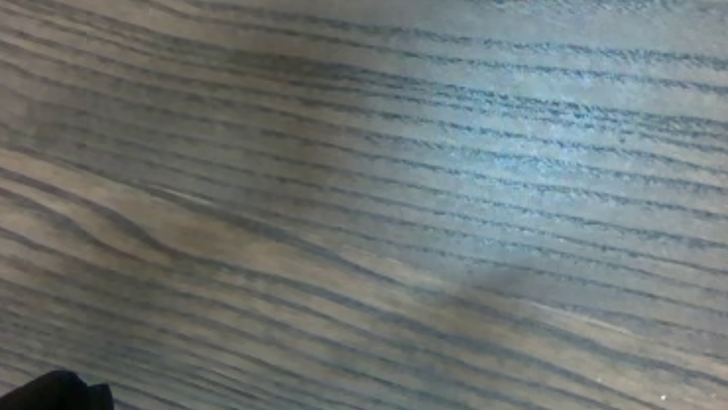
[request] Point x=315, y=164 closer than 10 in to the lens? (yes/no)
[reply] yes
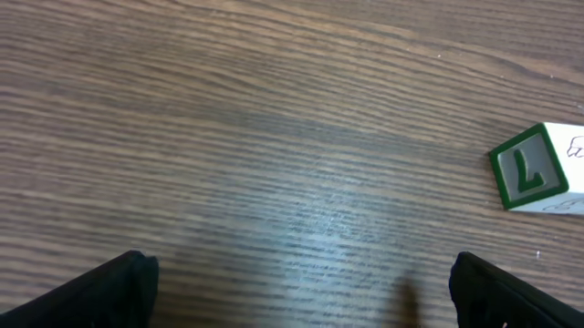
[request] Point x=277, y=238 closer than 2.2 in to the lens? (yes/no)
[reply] no
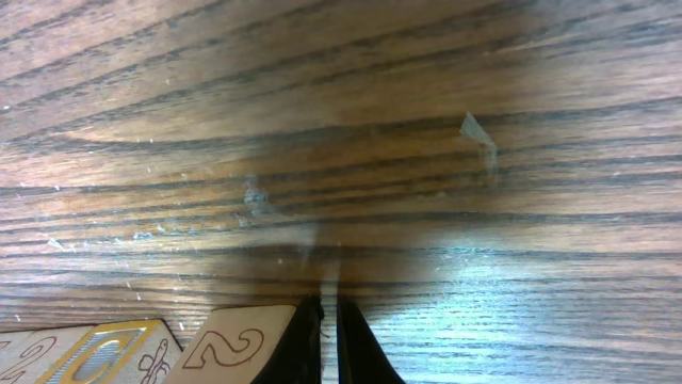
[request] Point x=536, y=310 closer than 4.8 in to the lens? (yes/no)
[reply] yes
